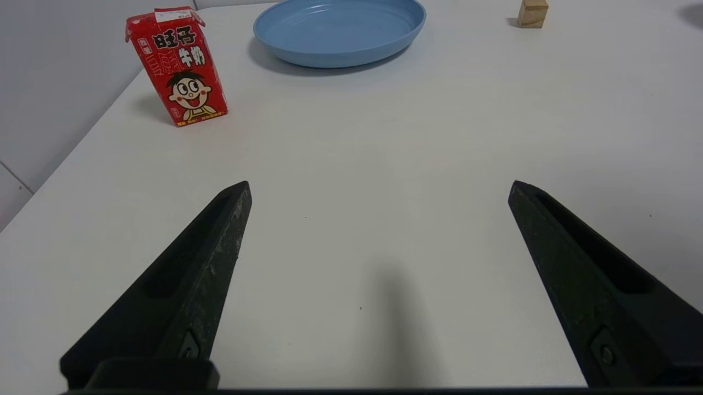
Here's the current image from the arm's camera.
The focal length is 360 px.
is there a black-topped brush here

nope

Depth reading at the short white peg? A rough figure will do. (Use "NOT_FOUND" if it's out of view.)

NOT_FOUND

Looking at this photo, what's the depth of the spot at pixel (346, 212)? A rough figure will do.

24 cm

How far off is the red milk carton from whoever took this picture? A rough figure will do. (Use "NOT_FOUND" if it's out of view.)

29 cm

